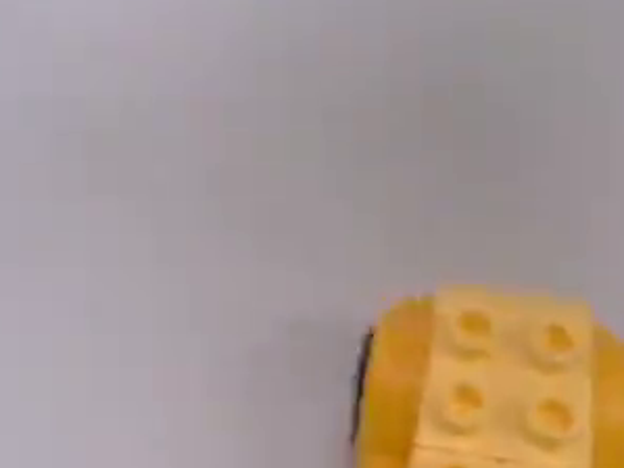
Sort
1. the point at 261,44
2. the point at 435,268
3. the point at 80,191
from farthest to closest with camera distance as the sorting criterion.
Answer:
1. the point at 261,44
2. the point at 80,191
3. the point at 435,268

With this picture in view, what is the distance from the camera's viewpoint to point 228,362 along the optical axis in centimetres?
19.8

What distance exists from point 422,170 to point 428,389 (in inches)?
4.14

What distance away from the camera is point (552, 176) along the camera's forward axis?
9.26 inches

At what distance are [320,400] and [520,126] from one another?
113 millimetres

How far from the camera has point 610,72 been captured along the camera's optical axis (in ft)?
0.88

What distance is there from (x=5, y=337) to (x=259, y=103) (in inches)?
4.06

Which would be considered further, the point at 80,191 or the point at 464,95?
the point at 464,95

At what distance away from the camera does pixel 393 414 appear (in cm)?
15.5

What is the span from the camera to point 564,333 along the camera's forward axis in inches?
5.92

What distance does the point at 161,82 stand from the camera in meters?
0.27

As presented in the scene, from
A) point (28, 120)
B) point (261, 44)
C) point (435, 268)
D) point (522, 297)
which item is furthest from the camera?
point (261, 44)

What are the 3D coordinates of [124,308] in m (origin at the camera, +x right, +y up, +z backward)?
(-0.046, -0.019, -0.210)

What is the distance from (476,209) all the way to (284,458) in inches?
3.56

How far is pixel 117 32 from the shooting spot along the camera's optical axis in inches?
11.21

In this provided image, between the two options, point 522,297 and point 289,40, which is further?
point 289,40

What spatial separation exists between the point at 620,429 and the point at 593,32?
17.5 centimetres

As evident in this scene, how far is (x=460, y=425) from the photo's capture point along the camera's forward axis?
0.14 m

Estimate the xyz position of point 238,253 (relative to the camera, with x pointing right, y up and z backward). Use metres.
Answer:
(-0.019, -0.005, -0.220)

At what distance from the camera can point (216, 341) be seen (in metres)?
0.20

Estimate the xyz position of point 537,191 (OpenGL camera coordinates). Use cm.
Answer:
(6.5, 1.2, -23.1)

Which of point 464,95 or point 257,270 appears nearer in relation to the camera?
point 257,270

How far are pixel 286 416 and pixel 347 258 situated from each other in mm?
49
